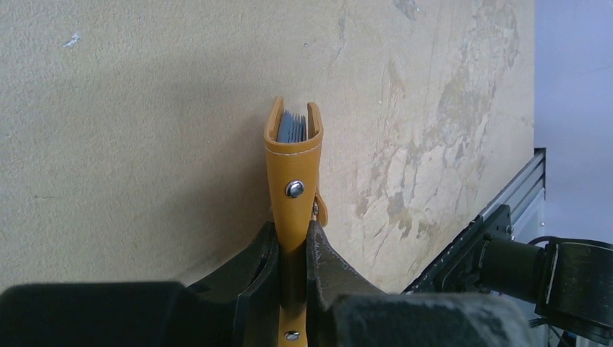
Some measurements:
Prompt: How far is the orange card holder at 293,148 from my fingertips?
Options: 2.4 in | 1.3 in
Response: 2.4 in

